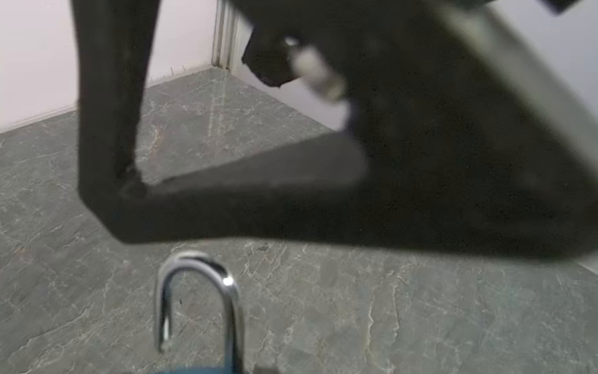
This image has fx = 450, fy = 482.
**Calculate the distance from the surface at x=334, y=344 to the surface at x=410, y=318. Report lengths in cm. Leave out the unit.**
8.3

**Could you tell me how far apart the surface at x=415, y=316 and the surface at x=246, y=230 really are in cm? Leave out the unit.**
42.5

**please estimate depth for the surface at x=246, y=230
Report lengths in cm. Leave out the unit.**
6.4

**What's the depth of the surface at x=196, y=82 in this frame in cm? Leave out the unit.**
74.3

